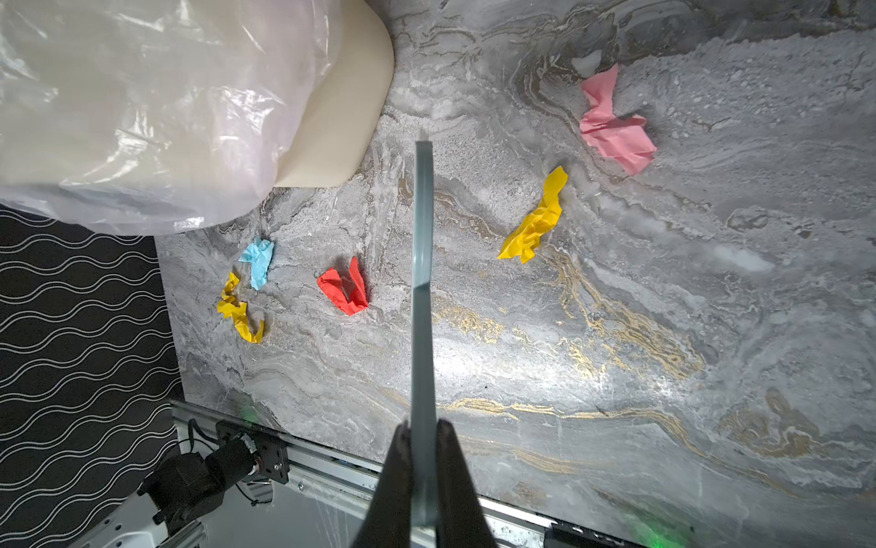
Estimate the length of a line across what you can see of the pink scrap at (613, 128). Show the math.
Physical size ~ 7.7 cm
Opposite edges: (587, 78), (637, 172)
Size in pixels = sqrt((637 - 587)**2 + (172 - 78)**2) = 106 px
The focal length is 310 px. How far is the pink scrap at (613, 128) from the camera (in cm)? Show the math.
Distance = focal length * physical size / size in pixels = 310 * 7.7 / 106 = 22.5 cm
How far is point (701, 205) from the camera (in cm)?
22.7
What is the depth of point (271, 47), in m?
0.162
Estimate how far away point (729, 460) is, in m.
0.239
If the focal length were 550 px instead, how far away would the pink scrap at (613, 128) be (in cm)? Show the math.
Distance = focal length * physical size / size in pixels = 550 * 7.7 / 106 = 40.0 cm
